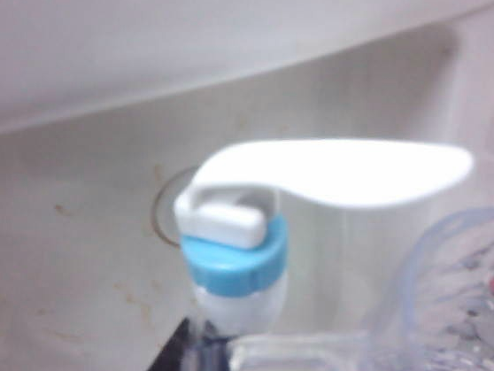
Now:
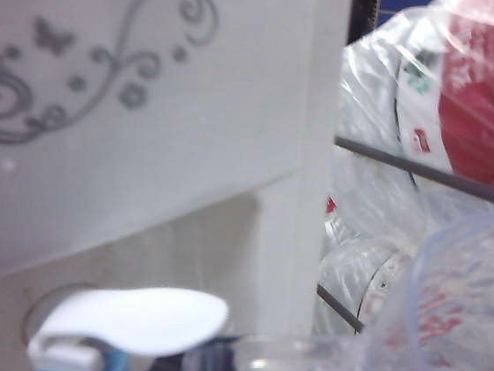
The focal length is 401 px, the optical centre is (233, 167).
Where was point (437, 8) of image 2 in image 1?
out of view
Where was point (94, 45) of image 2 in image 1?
out of view
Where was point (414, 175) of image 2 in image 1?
out of view
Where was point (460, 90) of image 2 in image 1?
out of view
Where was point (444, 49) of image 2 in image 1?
out of view
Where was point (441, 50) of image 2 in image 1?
out of view
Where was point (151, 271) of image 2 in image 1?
[302, 134]
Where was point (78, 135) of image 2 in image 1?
out of view
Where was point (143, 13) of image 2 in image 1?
out of view
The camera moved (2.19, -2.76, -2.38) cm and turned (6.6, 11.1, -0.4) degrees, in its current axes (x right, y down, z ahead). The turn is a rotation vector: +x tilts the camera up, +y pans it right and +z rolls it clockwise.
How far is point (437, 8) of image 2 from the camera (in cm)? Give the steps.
Same point in image 1: out of view, so can't triangulate
Depth by eye ≈ 36.5 cm
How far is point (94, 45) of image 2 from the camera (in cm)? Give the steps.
Same point in image 1: out of view, so can't triangulate
Depth by eye ≈ 8.7 cm
